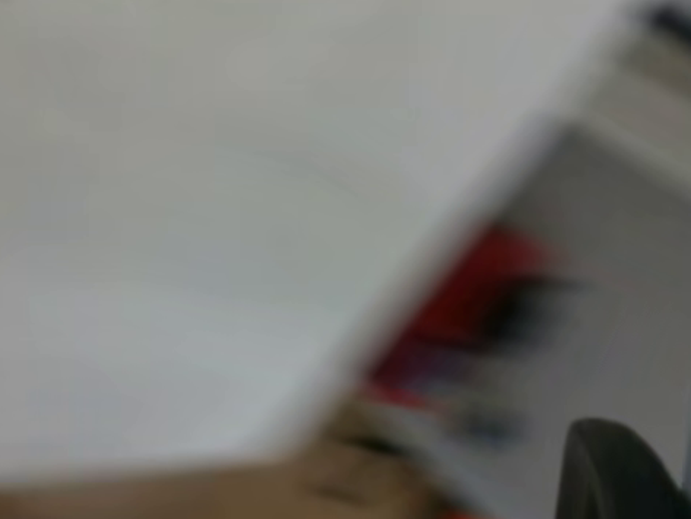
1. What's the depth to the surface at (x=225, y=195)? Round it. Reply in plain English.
Around 0.6 meters.
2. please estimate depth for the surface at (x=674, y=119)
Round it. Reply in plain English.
About 1.3 meters.
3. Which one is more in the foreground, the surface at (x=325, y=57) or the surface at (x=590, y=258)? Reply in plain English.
I'd say the surface at (x=325, y=57).
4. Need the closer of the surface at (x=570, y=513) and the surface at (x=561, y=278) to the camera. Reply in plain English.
Should be the surface at (x=570, y=513).
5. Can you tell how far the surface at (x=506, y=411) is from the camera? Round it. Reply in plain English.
It's about 1.7 meters away.
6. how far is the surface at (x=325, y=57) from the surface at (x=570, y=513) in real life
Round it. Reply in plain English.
0.5 meters
